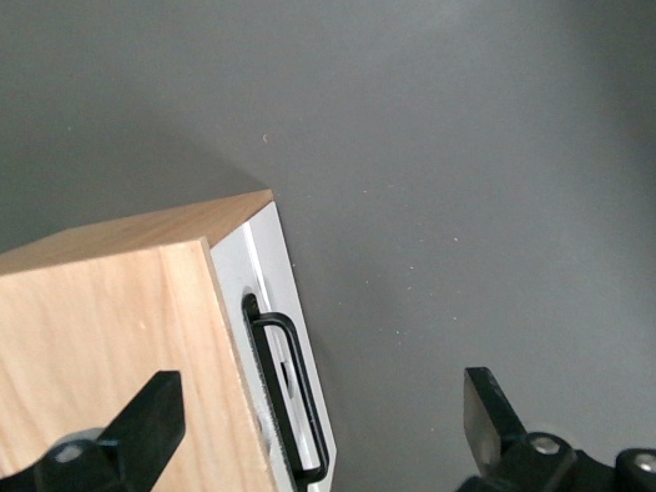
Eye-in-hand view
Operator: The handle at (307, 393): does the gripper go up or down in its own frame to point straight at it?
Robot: down
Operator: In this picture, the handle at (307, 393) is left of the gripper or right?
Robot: left
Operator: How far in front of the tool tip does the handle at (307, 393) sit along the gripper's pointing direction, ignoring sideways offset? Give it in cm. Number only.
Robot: 26.4
